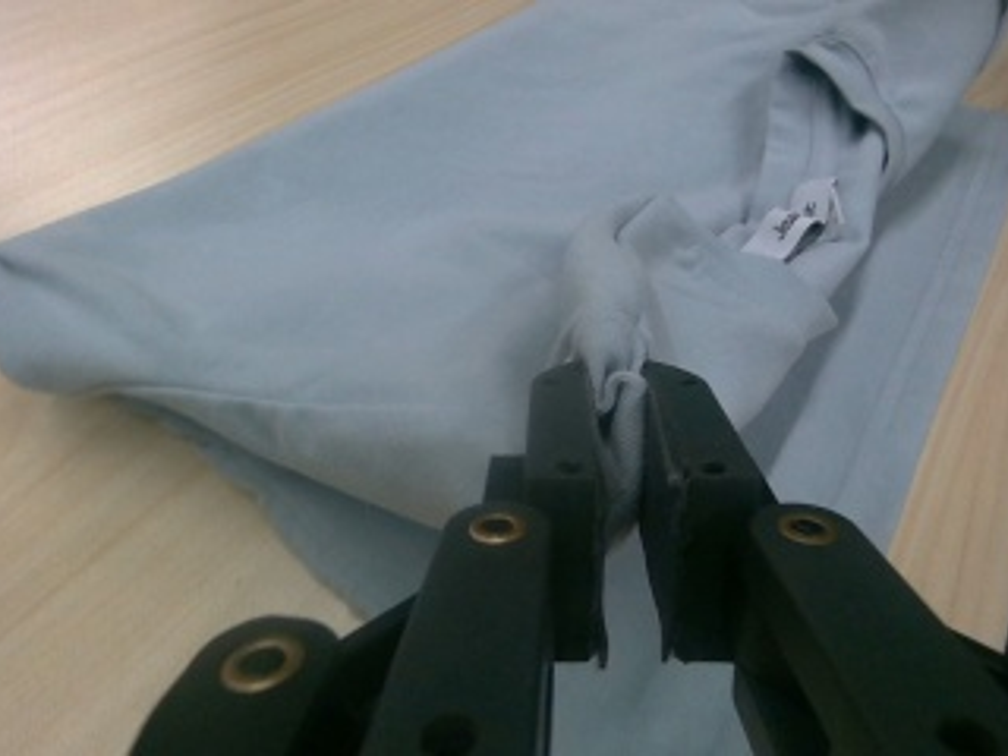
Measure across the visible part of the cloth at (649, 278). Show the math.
Real size ≈ 35.3 cm
Opposite edges: (7, 373), (998, 228)
Size in the image = sqrt((998 - 7)^2 + (373 - 228)^2) = 1002 px
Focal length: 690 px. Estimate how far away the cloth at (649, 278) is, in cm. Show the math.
Depth = focal length * real size / size in the image = 690 * 35.3 / 1002 = 24.3 cm
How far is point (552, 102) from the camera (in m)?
0.29
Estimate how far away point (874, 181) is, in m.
0.24
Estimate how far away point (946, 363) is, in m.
0.23
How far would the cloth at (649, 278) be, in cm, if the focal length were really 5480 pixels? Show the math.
Depth = focal length * real size / size in the image = 5480 * 35.3 / 1002 = 193.1 cm
